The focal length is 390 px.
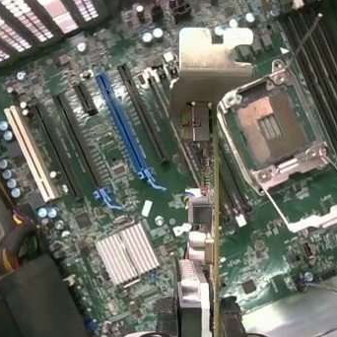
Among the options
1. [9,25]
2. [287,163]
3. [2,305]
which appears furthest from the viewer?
[287,163]

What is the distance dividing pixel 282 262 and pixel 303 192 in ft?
0.211

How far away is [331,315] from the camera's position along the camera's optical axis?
34.4cm

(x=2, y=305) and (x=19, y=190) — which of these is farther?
(x=19, y=190)

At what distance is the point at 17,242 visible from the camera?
276 millimetres

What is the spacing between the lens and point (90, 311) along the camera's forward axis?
33.9 cm

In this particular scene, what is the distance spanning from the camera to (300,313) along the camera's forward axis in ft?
1.141

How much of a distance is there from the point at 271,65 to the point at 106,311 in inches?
10.26

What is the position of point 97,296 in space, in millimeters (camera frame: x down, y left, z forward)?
(114, 63, 339)

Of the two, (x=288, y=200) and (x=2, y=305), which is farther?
(x=288, y=200)

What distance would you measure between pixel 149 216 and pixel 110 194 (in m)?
0.040

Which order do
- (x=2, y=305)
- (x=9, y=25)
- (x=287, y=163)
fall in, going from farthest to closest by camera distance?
(x=287, y=163)
(x=9, y=25)
(x=2, y=305)

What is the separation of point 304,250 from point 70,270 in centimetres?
20.5

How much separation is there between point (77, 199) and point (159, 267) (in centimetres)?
9.3

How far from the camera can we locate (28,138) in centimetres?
33.1

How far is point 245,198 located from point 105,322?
0.166 metres

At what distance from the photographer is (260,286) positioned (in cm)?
33.7

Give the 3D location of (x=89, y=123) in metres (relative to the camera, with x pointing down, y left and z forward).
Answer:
(-0.039, 0.069, 0.343)

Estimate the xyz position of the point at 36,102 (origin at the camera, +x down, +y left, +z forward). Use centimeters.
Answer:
(-5.7, 11.6, 34.4)

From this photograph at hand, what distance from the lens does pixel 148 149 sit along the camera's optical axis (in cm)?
34.0

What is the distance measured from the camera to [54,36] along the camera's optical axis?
33.2 centimetres

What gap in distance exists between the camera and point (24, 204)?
33.6 centimetres

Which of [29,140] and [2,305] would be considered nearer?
[2,305]
